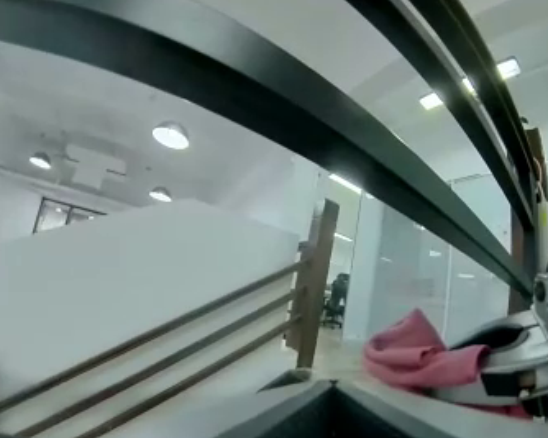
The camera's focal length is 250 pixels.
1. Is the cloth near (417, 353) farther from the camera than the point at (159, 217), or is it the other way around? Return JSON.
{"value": "point at (159, 217)"}
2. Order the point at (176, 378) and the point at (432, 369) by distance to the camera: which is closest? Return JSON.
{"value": "point at (432, 369)"}
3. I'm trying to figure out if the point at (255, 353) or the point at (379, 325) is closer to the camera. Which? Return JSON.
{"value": "point at (255, 353)"}
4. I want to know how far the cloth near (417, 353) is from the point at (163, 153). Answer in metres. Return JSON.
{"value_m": 5.35}
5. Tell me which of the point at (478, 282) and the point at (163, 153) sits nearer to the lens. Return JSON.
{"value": "point at (478, 282)"}
